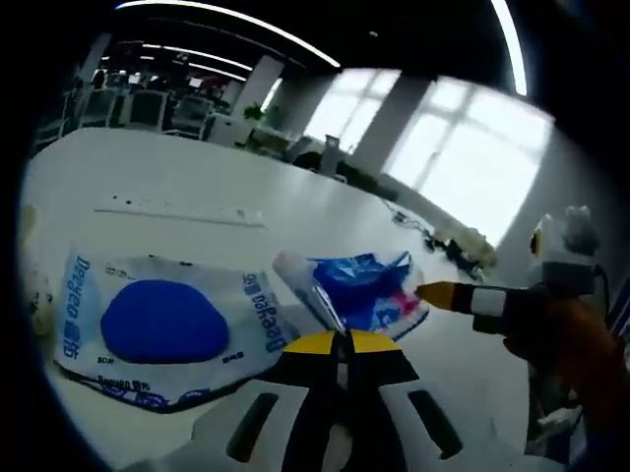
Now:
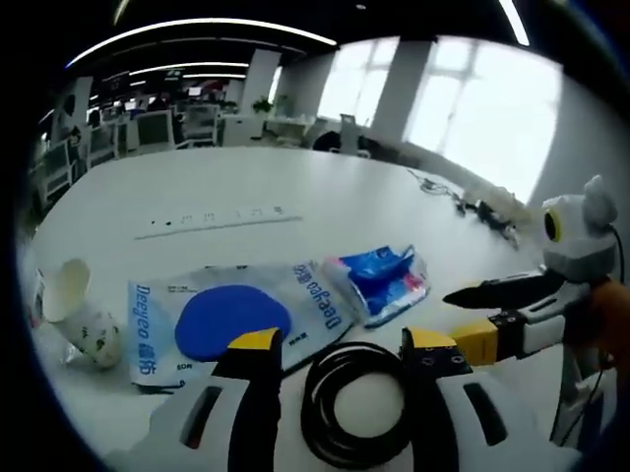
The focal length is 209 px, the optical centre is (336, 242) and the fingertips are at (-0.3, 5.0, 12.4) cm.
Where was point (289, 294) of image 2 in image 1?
[231, 304]
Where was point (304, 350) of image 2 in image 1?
[238, 372]
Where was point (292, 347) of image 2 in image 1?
[225, 366]
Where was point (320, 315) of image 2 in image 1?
[262, 334]
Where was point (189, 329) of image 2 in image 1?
[117, 320]
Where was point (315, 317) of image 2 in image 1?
[256, 335]
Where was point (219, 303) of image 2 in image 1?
[154, 297]
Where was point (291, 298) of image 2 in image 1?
[233, 309]
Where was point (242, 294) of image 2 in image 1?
[181, 293]
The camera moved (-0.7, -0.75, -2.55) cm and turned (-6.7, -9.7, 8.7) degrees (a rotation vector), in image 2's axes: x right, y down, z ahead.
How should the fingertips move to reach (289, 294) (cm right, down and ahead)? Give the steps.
Match in image 1: (231, 304)
Lens distortion: too large to triangulate
Estimated depth ≈ 20.8 cm
Right of the camera ≈ -4.8 cm
Down from the camera ≈ 5.4 cm
Offset = (right, down, depth) - fingertips = (-4.8, 5.4, 20.8) - (-0.3, 5.0, 12.4) = (-4.5, 0.4, 8.4) cm
Between the fingers? no
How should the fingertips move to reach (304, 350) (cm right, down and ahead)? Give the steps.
Match in image 1: (238, 372)
Lens distortion: too large to triangulate
Estimated depth ≈ 16.1 cm
Right of the camera ≈ -2.7 cm
Down from the camera ≈ 9.2 cm
Offset = (right, down, depth) - fingertips = (-2.7, 9.2, 16.1) - (-0.3, 5.0, 12.4) = (-2.4, 4.2, 3.7) cm
Between the fingers? no
